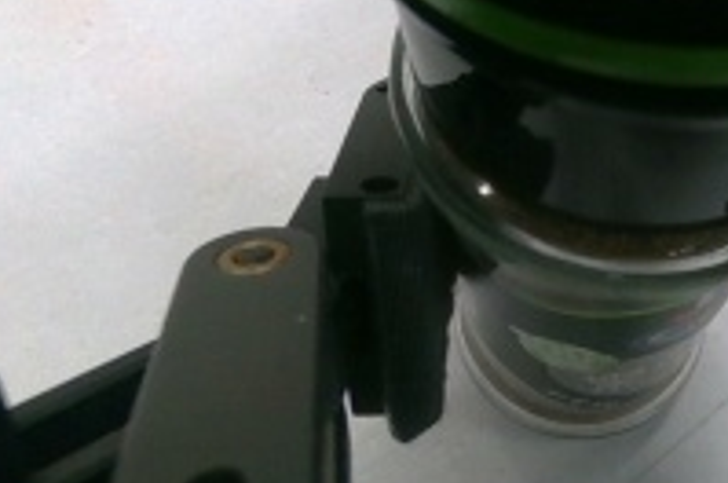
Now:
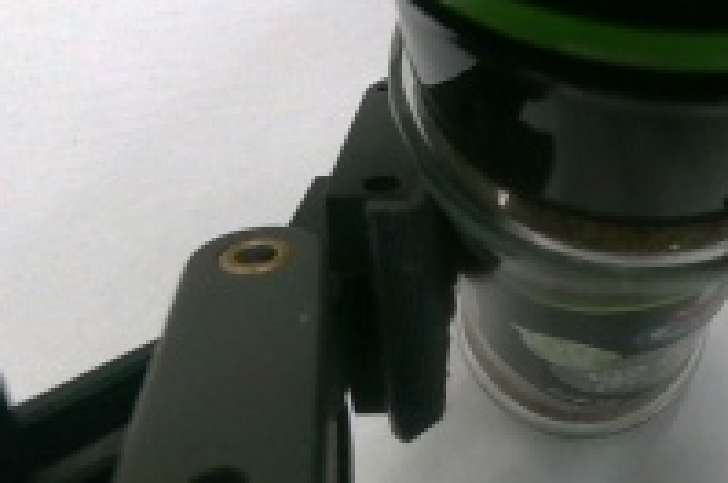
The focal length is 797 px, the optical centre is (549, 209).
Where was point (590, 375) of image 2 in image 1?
on the gripper
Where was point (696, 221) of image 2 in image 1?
on the gripper
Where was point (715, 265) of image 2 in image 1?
on the gripper
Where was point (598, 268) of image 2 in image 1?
on the gripper
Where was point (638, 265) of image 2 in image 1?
on the gripper
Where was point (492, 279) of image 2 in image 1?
on the gripper
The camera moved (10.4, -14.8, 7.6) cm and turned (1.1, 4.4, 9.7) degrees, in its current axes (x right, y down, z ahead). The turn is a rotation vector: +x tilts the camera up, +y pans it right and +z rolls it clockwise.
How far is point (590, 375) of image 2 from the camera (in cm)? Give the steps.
Same point in image 1: it moves with the camera, so can't triangulate
Depth by eye ≈ 9.0 cm
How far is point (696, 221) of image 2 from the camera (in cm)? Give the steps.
Same point in image 1: it moves with the camera, so can't triangulate
Depth by eye ≈ 5.6 cm
